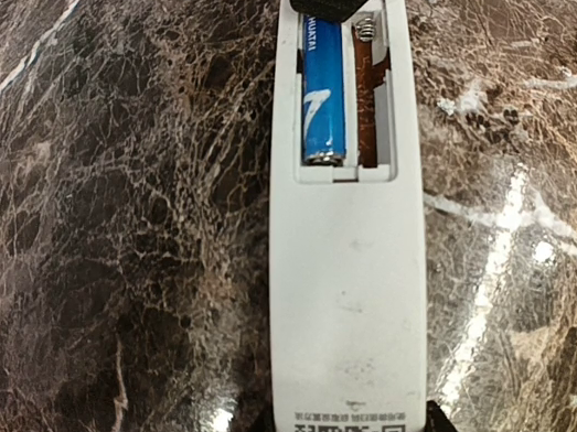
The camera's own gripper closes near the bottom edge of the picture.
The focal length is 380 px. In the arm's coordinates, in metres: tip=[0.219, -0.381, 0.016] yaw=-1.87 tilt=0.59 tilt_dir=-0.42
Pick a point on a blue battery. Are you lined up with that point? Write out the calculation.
Blue battery: at (322, 117)
Where the gripper would land: (349, 415)
Gap right in the picture ≈ -0.006 m
Gap up in the picture ≈ 0.078 m
Picture right, in the arm's axes = (cos(yaw), sin(yaw)) = (cos(-1.87), sin(-1.87)) = (-0.295, -0.956)
Picture up, in the arm's axes = (-sin(yaw), cos(yaw)) = (0.956, -0.295)
Move = gap right × picture right + gap up × picture up = -0.006 × (-0.295, -0.956) + 0.078 × (0.956, -0.295) = (0.076, -0.017) m
Target = tip + move = (0.219, -0.381) + (0.076, -0.017) = (0.295, -0.398) m
Distance to move = √(0.076² + (-0.017)²) = 0.078 m
Lined up (within 0.02 m)? 0.078 ≥ 0.02, so no
